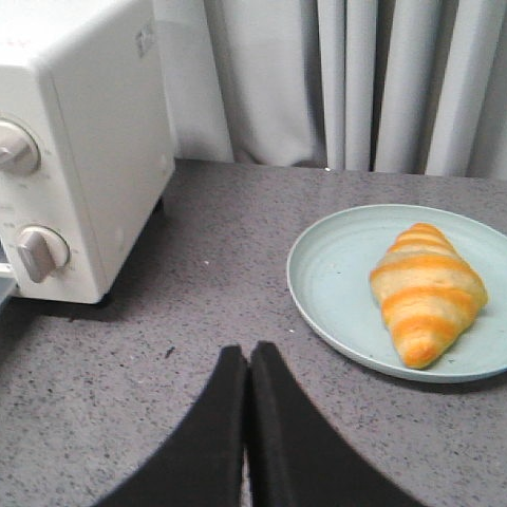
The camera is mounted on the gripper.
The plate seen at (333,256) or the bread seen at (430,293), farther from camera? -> The plate.
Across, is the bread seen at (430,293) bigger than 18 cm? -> No.
